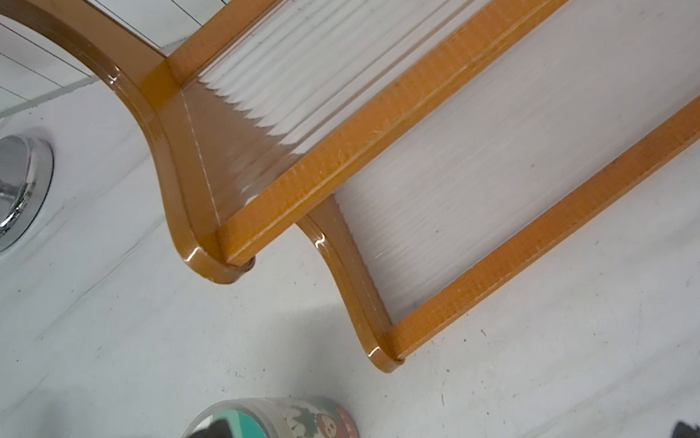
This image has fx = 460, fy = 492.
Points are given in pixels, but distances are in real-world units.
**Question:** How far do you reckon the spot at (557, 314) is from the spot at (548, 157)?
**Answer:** About 4.2 inches

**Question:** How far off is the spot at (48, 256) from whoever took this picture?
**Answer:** About 23.9 inches

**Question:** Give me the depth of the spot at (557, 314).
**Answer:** About 11.1 inches

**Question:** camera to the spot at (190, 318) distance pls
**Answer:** About 18.0 inches

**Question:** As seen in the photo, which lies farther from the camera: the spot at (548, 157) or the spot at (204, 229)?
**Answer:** The spot at (548, 157)

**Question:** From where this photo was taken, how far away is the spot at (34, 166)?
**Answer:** About 25.8 inches

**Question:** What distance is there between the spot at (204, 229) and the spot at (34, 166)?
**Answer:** About 20.8 inches

